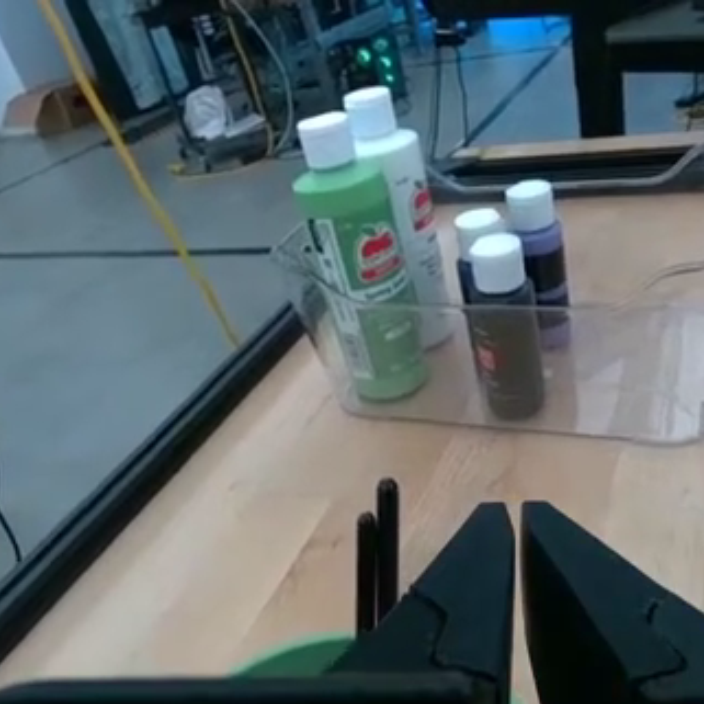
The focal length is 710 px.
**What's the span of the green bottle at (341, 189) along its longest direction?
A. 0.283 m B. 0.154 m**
B. 0.154 m

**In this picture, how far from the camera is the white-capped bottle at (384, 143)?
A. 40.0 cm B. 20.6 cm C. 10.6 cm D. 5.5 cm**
A. 40.0 cm

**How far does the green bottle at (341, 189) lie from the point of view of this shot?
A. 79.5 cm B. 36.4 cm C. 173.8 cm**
B. 36.4 cm

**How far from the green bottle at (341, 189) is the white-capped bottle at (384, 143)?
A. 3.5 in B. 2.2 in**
B. 2.2 in

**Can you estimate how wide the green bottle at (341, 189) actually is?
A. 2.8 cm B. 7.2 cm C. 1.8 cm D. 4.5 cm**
D. 4.5 cm

